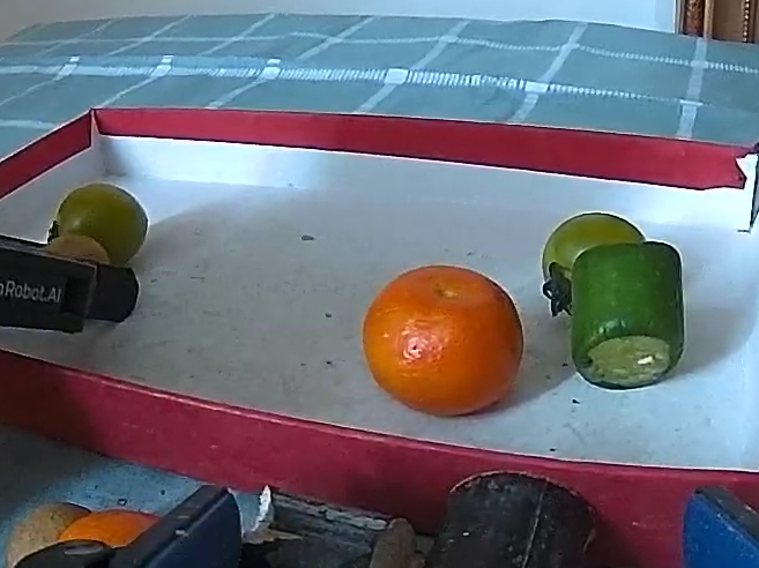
How far away from the viewer does the green tomato at (x=96, y=209) sit?
[A] 29.4 centimeters
[B] 15.0 centimeters
[A]
I'm curious how wide the tangerine at (x=443, y=334) is.
[A] 8.5 centimeters
[B] 4.4 centimeters
[C] 2.2 centimeters
[B]
Say how far the tangerine at (x=443, y=334) is from the green tomato at (x=96, y=209).
[A] 7.6 centimeters
[B] 15.1 centimeters
[B]
